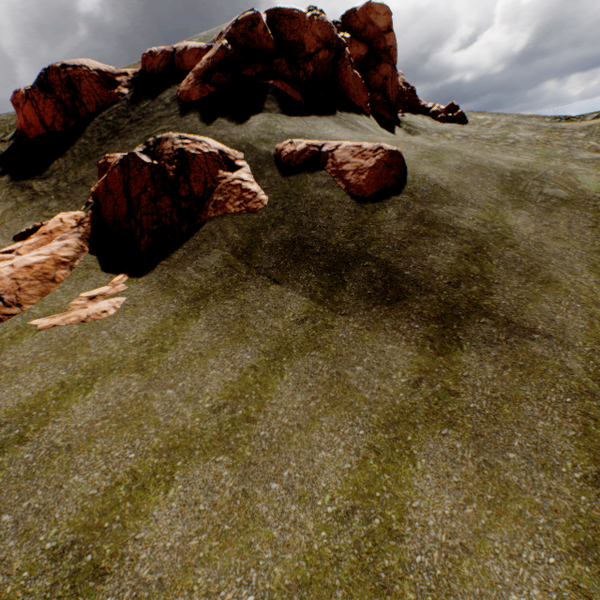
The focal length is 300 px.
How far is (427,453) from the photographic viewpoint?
220 inches

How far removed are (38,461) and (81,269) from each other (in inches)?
277

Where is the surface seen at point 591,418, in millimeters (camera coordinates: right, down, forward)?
(5651, 2302, 5824)

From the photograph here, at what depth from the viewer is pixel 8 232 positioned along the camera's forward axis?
42.3 ft

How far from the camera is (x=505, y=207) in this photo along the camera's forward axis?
10.7 metres

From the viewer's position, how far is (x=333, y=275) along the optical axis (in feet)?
28.8

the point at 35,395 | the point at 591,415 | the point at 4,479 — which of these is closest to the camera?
the point at 4,479

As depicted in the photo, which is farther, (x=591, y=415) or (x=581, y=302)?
(x=581, y=302)

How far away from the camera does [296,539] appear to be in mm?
4578

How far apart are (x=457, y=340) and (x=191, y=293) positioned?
743 cm

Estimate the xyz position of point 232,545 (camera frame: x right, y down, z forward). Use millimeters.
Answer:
(-1005, 3674, 4496)

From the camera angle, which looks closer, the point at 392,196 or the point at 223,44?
the point at 392,196

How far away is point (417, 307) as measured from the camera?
7.80m

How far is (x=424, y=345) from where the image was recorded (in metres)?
7.21

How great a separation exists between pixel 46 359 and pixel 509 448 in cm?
1042

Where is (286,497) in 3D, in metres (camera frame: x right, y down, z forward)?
(-0.23, 3.31, 5.03)

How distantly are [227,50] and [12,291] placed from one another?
49.5ft

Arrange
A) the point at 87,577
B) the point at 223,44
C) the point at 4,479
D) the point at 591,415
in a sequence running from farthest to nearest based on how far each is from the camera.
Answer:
the point at 223,44
the point at 591,415
the point at 4,479
the point at 87,577

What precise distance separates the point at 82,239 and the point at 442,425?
13.1 metres

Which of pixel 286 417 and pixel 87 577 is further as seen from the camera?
pixel 286 417

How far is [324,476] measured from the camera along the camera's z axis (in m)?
5.28

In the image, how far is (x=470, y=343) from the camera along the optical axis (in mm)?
7129

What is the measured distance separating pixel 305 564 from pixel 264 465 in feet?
5.09
